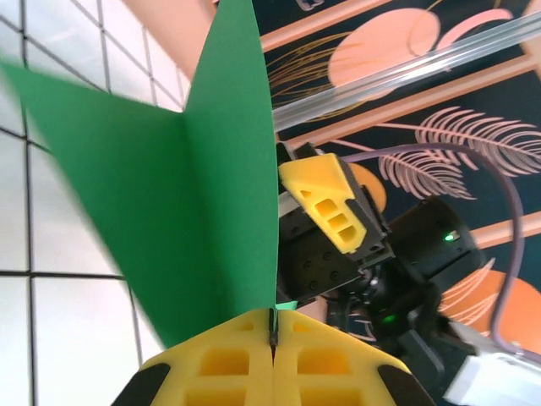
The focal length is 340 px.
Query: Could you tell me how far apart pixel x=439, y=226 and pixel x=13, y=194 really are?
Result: Around 312 mm, point to point.
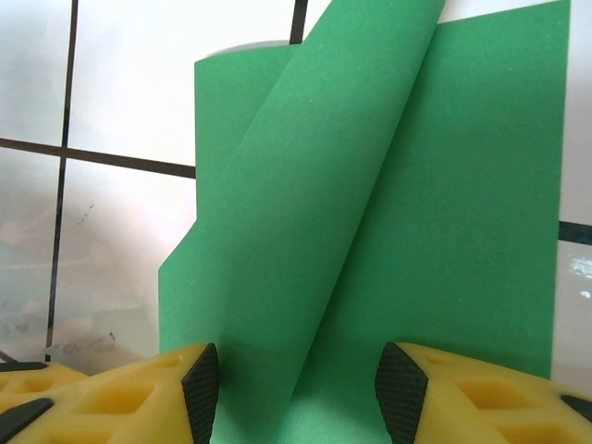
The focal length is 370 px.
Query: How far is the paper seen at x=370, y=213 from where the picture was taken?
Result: The paper seen at x=370, y=213 sits about 88 mm away.
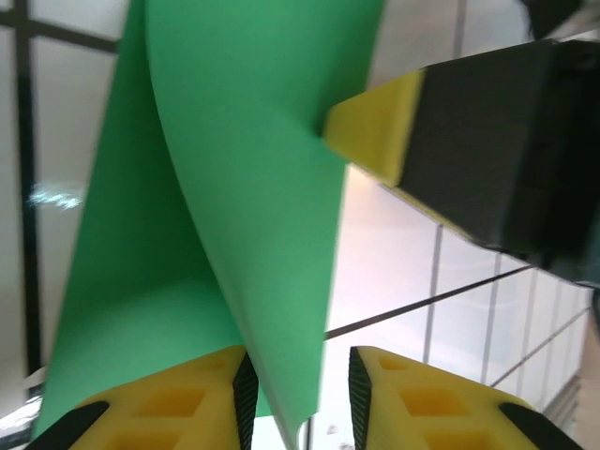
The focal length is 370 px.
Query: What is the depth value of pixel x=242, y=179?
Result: Close to 126 mm.
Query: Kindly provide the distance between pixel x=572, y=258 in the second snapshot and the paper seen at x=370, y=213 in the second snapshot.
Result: Looks like 43 mm.
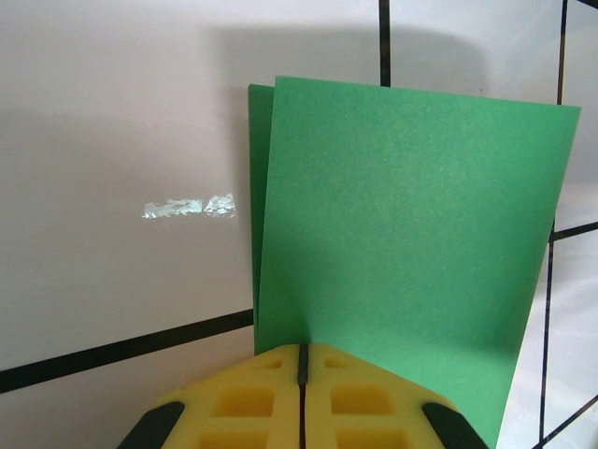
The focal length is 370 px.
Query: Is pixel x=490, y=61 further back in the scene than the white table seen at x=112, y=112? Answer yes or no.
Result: yes
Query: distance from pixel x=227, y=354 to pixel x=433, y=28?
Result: ~108 mm
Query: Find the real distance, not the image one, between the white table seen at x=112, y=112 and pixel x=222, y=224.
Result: Somewhere around 30 mm.
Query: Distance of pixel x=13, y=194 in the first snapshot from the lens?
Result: Pixel x=13, y=194 in the first snapshot sits about 221 mm away.
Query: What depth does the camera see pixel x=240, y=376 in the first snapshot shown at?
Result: Roughly 60 mm.
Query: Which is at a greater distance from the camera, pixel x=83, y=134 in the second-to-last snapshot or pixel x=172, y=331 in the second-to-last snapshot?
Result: Pixel x=172, y=331 in the second-to-last snapshot lies farther out.
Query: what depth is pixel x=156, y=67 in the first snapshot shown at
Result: It's 520 mm away.
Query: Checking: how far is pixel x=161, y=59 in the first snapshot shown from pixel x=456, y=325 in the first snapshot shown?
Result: About 558 mm apart.
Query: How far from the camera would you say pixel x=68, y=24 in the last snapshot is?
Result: Roughly 63 mm from the viewpoint.
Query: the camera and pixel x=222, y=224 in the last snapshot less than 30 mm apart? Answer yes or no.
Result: no
